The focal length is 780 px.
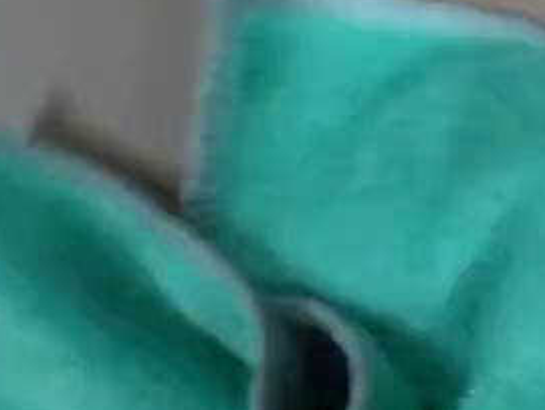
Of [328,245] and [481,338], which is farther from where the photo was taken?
[328,245]

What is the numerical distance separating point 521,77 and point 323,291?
0.056 meters

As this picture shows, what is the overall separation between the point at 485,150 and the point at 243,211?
0.165 ft

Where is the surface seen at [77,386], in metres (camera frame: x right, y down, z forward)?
(-0.037, 0.035, 0.156)

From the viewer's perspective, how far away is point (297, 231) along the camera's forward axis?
0.157 meters

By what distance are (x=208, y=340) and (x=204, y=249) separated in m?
0.018

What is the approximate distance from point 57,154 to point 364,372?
0.253ft

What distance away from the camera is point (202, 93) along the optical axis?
16.5 centimetres

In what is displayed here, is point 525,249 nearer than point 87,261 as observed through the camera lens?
Yes

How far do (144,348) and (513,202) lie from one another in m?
0.077

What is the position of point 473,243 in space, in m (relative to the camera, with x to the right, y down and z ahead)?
(0.037, 0.007, 0.141)

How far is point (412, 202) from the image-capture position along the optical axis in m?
0.148

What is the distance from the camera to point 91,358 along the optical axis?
0.512 ft

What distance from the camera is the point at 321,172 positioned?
0.514ft

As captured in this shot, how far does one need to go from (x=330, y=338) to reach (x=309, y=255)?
0.018m

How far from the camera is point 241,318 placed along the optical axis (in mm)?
153

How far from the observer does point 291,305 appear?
0.499 ft

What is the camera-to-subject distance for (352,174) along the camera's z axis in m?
0.154

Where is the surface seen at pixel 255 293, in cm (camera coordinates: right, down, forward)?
(-0.3, 1.7, 15.3)

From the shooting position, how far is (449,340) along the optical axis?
0.142 meters
